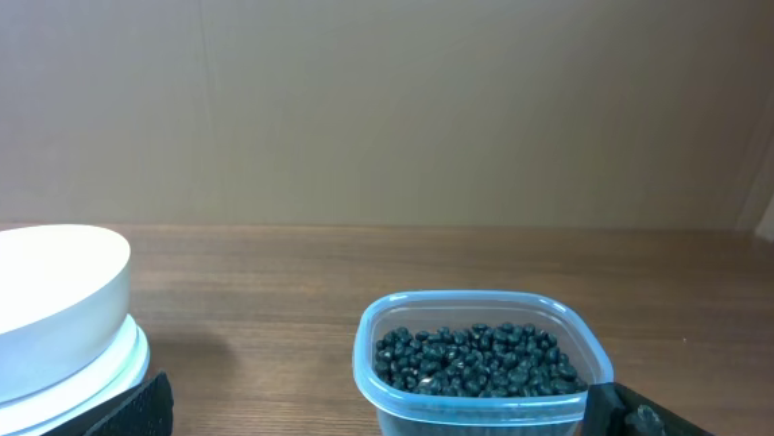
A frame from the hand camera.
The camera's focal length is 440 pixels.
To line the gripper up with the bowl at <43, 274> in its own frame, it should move 29.5 cm to the left and 10.9 cm down.
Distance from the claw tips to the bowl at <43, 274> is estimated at 40.3 cm.
